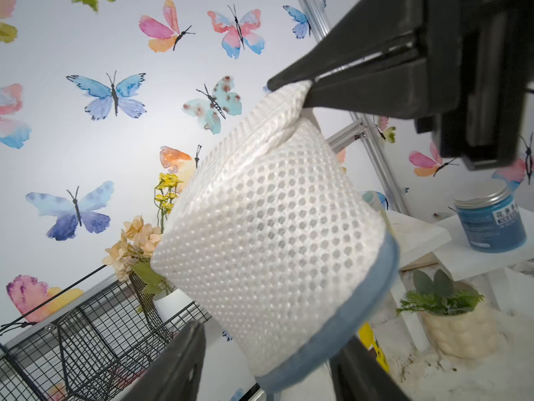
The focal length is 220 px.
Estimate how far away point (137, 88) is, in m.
0.487
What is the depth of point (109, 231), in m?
0.457
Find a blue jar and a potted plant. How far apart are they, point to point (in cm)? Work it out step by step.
Blue jar: pixel (485, 201), depth ≈ 31.5 cm
Potted plant: pixel (458, 320), depth ≈ 34.3 cm
Gap in the image plane ≈ 17.1 cm
Depth gap = 34.3 - 31.5 = 2.8 cm
Distance = √(gap in the image plane² + depth gap²) = √(17.1² + 2.8²) = 17.3 cm
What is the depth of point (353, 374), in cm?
7.0
